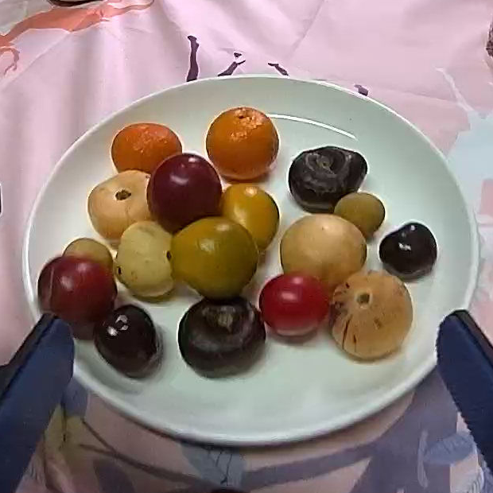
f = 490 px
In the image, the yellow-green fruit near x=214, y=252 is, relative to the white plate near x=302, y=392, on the left.
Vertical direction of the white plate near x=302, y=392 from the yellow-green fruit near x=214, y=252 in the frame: down
